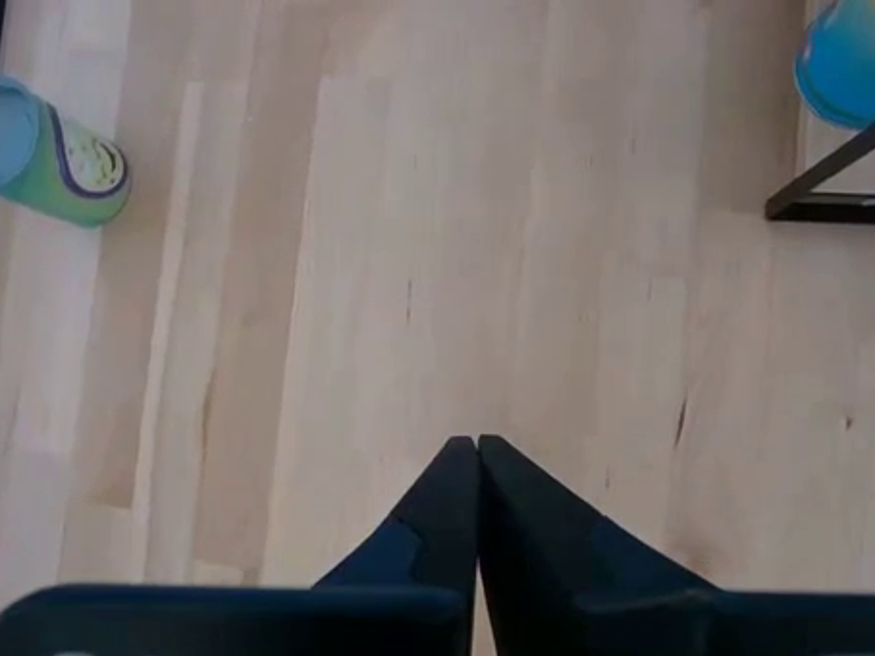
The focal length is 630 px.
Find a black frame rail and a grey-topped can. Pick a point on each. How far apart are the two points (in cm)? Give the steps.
Black frame rail: at (798, 203), depth ≈ 33.7 cm
Grey-topped can: at (18, 153), depth ≈ 34.6 cm
Gap across the image ≈ 43.3 cm
Depth gap = 34.6 - 33.7 = 0.9 cm
Straight-line distance = √(gap across the image² + depth gap²) = √(43.3² + 0.9²) = 43.3 cm
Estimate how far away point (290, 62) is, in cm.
40.8
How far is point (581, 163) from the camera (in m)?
0.373
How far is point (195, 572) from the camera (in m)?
0.394
